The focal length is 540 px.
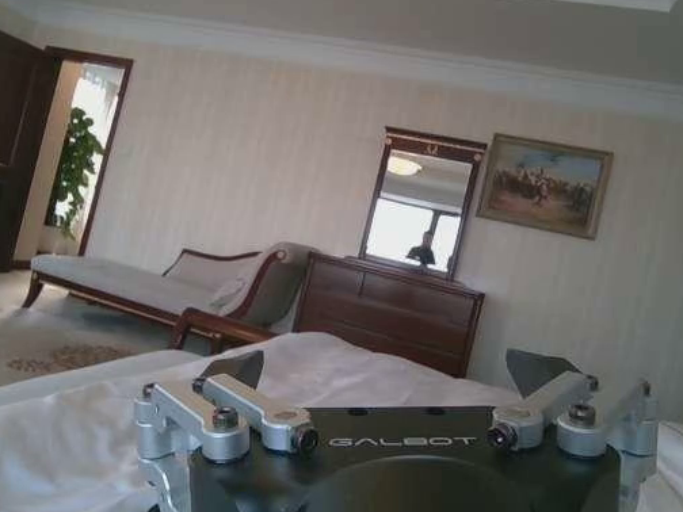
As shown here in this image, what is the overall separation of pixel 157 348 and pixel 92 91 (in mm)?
2643

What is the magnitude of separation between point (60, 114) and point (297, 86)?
2.31 m

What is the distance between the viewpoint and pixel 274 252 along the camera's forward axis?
3.29 meters

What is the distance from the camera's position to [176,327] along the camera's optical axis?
2.07 m

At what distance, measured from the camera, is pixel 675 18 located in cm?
260.1

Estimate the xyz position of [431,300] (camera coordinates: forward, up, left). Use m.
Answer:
(3.276, -0.268, -0.551)

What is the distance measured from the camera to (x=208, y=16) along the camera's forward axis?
4120 mm

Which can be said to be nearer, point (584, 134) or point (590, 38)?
point (590, 38)

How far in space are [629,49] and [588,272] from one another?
139.9cm

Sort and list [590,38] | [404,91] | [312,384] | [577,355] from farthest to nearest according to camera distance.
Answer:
[404,91], [577,355], [590,38], [312,384]

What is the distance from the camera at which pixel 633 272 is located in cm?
341.5

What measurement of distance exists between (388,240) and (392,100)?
1026 millimetres

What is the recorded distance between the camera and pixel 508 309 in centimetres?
360.6

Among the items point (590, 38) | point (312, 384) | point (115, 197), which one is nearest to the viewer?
point (312, 384)

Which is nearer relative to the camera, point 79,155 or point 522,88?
point 522,88

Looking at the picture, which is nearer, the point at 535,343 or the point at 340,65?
the point at 535,343

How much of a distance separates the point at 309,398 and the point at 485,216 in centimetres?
277.9

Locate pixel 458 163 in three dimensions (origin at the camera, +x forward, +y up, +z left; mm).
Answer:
(3692, 648, -815)

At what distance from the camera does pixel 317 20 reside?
371.1cm

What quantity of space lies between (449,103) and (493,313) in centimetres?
151.0

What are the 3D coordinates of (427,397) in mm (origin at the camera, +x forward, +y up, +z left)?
(1383, -364, -221)

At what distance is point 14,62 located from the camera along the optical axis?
442.1 cm

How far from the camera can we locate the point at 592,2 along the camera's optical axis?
8.667 feet
